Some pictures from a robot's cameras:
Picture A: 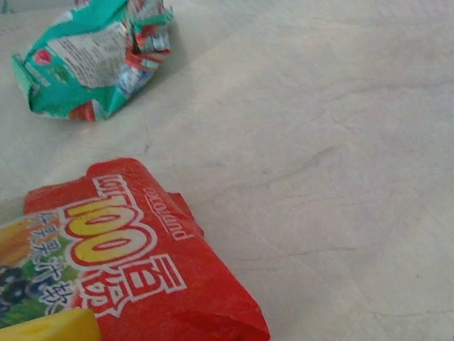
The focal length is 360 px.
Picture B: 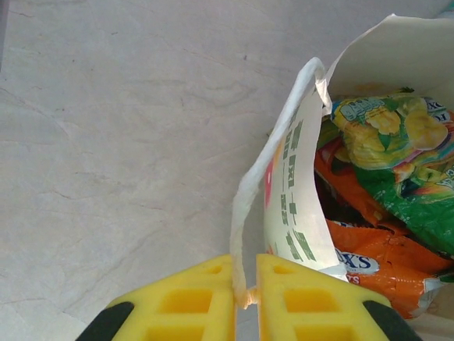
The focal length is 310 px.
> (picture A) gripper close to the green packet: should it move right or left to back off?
right
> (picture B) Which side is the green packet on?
right
